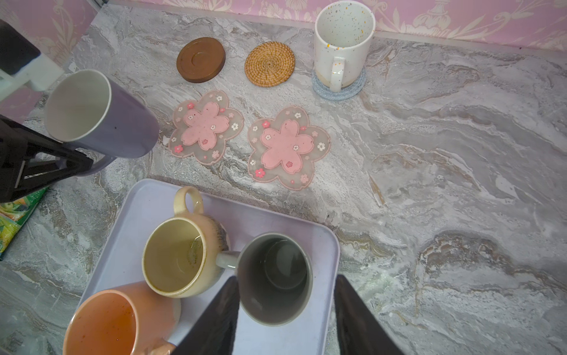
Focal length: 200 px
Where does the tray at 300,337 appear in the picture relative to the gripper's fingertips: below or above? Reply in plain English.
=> The tray at 300,337 appears below the gripper's fingertips in the picture.
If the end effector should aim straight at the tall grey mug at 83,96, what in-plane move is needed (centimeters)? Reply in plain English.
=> Shift it 26.8 centimeters to the left and 5.2 centimeters up.
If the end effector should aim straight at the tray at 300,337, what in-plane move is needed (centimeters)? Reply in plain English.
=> Shift it 2.3 centimeters to the right and 23.0 centimeters down.
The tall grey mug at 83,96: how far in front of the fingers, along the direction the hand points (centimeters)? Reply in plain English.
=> 22.5 centimeters.
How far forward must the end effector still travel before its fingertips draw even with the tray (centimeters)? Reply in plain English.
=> 9.1 centimeters.
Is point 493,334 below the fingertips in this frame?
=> Yes.
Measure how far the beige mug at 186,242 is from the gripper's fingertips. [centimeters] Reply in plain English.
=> 26.3 centimeters away.
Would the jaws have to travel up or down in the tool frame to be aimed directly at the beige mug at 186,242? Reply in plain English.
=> For pointing at the beige mug at 186,242, the required vertical shift in the gripper frame is down.
